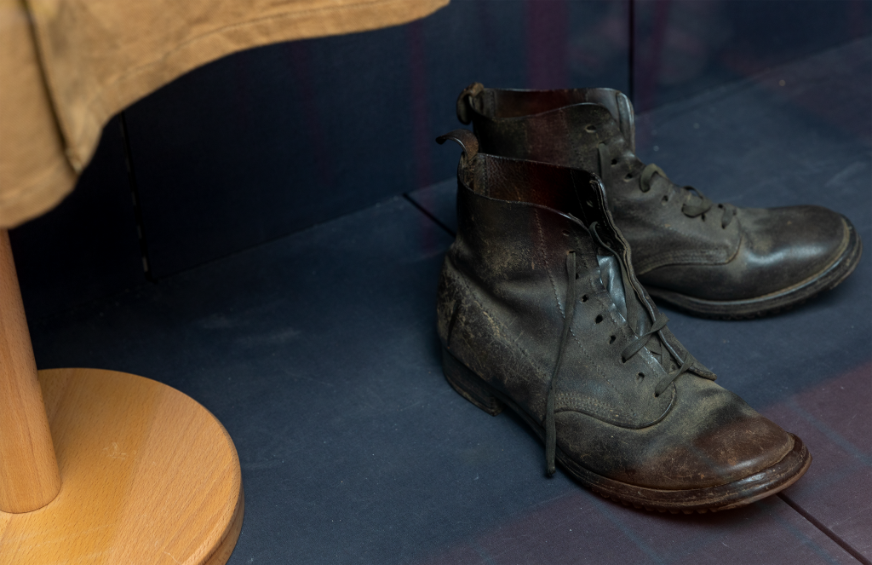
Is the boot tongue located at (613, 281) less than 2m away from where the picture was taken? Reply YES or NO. YES.
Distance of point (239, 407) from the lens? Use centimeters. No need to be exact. About 97cm.
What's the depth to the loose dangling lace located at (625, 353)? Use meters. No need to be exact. About 0.86m.
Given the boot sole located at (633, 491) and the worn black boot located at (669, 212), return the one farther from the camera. The worn black boot.
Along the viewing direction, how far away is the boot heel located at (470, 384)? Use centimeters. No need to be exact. About 95cm.
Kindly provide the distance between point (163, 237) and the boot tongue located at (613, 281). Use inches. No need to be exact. About 17in.
